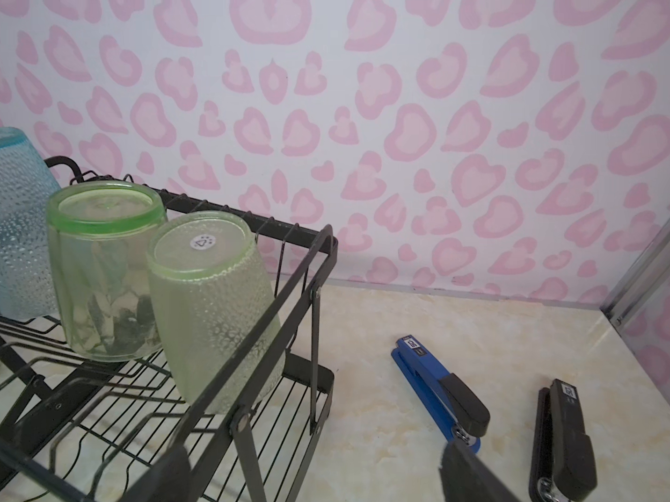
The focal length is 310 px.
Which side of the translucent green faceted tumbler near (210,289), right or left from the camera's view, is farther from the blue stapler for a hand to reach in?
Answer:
left
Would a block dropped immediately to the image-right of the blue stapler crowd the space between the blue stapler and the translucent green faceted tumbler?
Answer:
no
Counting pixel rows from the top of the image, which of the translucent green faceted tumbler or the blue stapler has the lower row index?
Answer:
the translucent green faceted tumbler
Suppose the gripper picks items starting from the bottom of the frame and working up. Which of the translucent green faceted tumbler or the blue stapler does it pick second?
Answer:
the translucent green faceted tumbler
